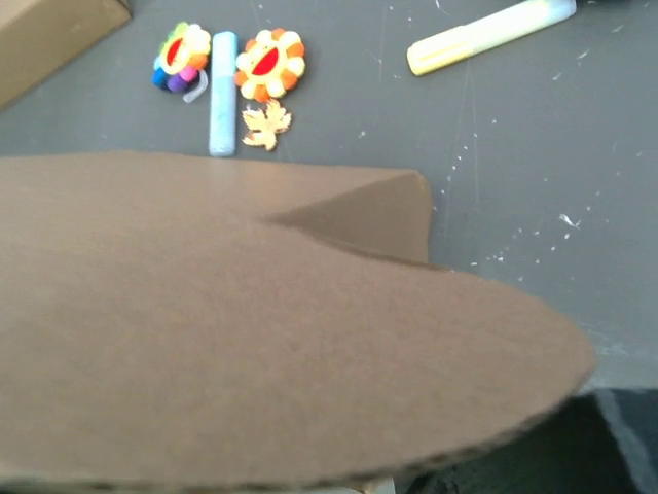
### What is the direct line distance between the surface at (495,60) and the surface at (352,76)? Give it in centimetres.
About 11.1 centimetres

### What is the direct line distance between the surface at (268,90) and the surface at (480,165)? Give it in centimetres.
About 18.5 centimetres

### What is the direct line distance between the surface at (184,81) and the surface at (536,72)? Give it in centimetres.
About 30.1 centimetres

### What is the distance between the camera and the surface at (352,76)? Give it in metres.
About 0.336 metres

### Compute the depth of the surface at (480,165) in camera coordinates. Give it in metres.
About 0.288 metres

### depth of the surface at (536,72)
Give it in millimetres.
About 289 millimetres

